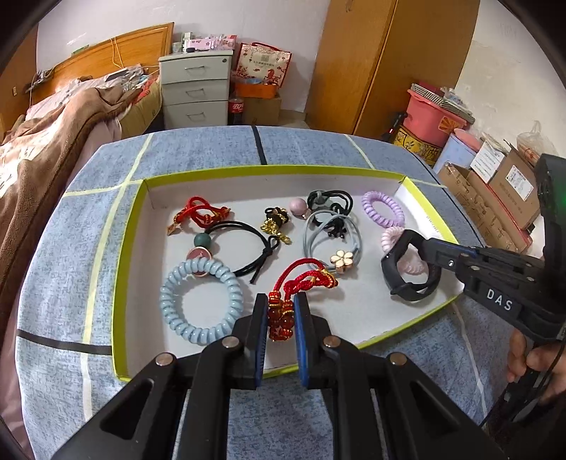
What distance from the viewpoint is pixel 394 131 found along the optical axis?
2.905 feet

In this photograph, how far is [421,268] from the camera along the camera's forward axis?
17.2 centimetres

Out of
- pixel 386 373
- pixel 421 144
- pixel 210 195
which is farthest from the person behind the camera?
pixel 421 144

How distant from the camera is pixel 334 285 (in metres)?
0.135

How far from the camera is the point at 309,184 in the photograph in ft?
0.656

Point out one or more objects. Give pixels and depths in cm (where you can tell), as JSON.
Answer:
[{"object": "flower charm", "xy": [341, 259], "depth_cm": 15.0}, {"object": "blue spiral tie", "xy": [200, 300]}]

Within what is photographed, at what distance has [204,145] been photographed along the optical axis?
0.242m

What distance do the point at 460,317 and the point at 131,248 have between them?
28.7cm

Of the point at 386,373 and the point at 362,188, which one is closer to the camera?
the point at 386,373

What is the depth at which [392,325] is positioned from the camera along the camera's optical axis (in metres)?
0.139

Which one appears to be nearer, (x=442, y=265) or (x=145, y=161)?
(x=442, y=265)

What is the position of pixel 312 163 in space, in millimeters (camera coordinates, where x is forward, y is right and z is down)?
(248, 39, -96)

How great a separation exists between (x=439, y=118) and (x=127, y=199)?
112.2 cm

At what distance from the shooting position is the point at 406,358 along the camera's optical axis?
6.2 cm

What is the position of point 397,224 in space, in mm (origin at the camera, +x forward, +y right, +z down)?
(199, 120, -20)

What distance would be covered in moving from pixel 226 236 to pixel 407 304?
0.157 metres

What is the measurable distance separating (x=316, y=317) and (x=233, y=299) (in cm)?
5.3

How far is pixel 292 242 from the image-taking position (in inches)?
6.72
